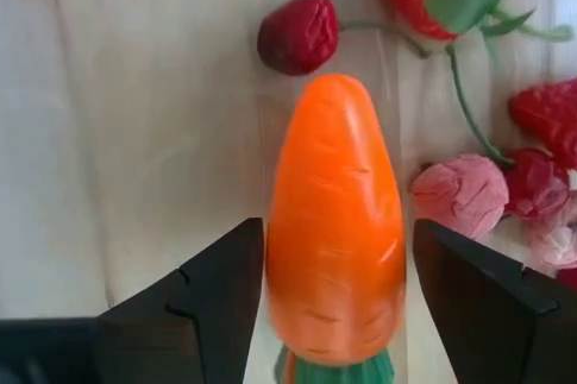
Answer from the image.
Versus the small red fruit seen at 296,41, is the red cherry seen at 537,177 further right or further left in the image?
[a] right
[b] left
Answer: a
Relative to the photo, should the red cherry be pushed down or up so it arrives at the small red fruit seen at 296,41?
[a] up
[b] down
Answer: a
